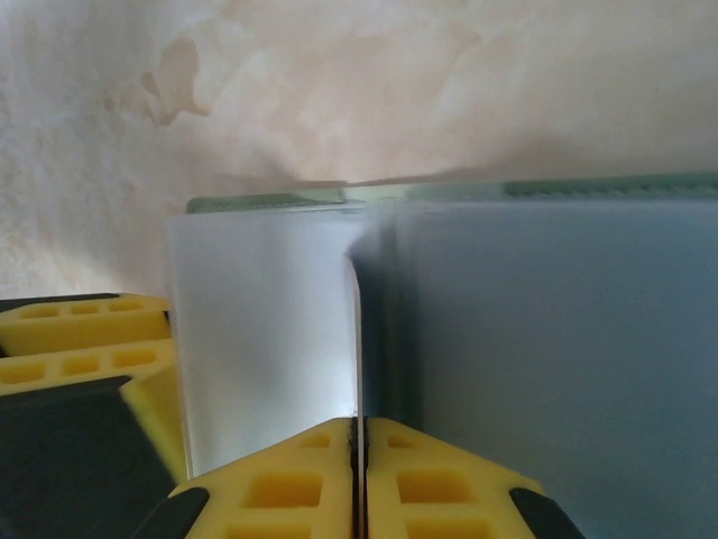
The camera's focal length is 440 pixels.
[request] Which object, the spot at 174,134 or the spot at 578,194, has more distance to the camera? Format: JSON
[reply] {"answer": "spot at 174,134"}
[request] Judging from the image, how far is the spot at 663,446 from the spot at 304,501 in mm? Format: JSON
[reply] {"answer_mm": 62}
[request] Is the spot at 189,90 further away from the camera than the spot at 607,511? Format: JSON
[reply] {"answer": true}
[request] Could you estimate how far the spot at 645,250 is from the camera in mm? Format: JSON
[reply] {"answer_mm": 74}
